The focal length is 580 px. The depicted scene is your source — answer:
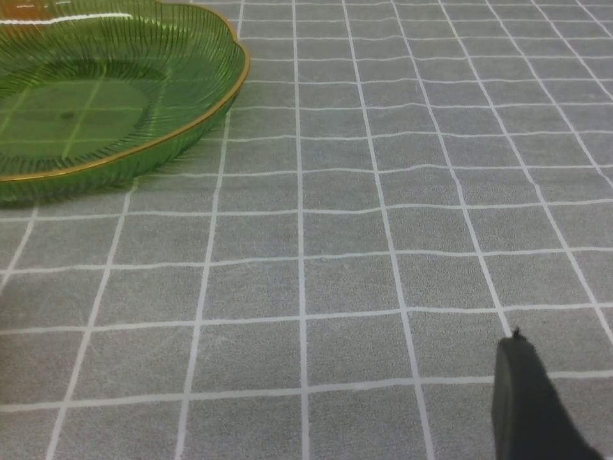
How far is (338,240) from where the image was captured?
1.081 ft

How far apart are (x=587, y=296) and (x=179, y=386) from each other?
20.8 cm

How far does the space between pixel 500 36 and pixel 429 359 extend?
39.0 centimetres

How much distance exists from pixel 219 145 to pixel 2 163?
0.434 feet

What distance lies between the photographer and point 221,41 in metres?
0.444

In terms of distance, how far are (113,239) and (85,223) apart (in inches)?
0.95

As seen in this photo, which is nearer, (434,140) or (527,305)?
(527,305)

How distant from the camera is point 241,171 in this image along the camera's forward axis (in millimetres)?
382

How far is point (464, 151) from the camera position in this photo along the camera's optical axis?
0.396 metres

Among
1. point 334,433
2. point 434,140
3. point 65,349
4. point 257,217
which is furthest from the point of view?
point 434,140

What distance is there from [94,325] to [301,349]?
10.0 centimetres

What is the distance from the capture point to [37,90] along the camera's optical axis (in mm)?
453

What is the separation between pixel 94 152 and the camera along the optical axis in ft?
1.275

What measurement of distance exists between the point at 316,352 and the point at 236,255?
0.079m

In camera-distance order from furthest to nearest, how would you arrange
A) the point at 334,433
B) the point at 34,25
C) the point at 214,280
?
the point at 34,25, the point at 214,280, the point at 334,433

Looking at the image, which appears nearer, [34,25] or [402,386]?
[402,386]

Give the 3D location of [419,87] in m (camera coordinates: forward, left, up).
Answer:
(0.467, -0.092, 0.116)

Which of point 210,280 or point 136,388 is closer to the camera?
point 136,388

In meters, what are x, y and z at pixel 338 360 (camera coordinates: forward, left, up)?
(0.268, -0.015, -0.061)

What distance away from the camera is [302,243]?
0.328 metres

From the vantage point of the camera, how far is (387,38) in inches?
21.35

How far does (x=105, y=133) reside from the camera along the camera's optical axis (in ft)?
1.342

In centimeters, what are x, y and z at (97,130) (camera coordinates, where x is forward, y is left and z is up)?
(41.0, 14.1, 6.7)
